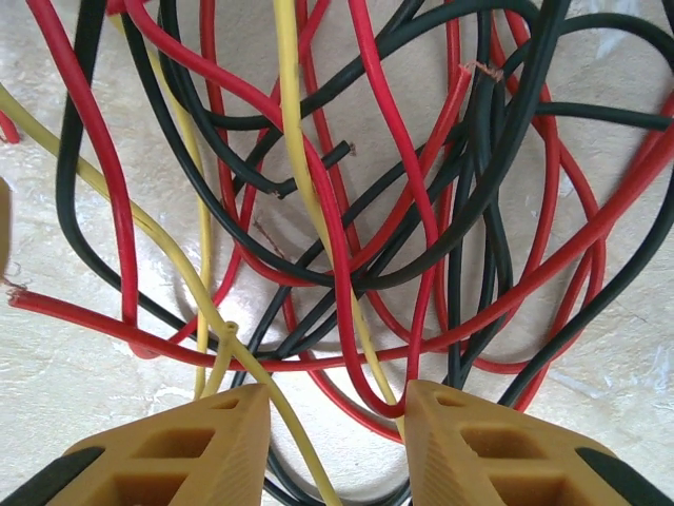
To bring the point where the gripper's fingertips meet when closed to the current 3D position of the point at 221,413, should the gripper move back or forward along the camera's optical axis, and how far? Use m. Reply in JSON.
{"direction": "back", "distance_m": 0.018}

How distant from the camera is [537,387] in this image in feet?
0.419

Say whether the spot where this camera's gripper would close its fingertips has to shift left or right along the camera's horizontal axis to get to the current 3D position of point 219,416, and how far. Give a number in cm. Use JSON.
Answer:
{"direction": "left", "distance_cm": 2.2}

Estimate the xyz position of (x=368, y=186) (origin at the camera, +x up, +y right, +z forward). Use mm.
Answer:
(19, 10, 120)

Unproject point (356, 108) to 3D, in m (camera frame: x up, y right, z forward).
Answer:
(0.040, 0.006, 0.116)

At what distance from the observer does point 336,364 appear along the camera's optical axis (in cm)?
12.6

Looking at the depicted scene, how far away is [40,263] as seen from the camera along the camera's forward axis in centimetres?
13.0

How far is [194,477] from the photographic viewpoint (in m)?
0.058

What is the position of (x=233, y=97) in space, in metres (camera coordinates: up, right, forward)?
(0.043, -0.029, 0.116)

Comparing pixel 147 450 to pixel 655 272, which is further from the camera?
pixel 655 272

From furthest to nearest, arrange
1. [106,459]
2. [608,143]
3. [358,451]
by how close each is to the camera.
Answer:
[358,451]
[608,143]
[106,459]

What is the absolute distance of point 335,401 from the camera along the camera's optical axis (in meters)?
0.133

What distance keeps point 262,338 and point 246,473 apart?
58mm

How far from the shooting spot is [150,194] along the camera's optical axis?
124 millimetres

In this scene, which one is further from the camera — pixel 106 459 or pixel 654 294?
pixel 654 294

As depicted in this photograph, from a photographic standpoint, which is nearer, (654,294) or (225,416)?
(225,416)

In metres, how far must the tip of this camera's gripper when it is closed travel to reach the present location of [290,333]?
0.039

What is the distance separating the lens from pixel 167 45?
74 millimetres

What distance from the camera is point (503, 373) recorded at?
127mm

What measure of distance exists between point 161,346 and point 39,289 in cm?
6.7

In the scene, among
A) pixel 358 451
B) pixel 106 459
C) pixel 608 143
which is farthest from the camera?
pixel 358 451

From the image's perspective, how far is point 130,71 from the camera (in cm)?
11.7

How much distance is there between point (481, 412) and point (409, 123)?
7.7 cm

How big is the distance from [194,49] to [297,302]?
78 millimetres

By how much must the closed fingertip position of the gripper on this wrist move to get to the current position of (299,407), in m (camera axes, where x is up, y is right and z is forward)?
(-0.018, -0.012, 0.043)

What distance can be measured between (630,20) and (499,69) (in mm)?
34
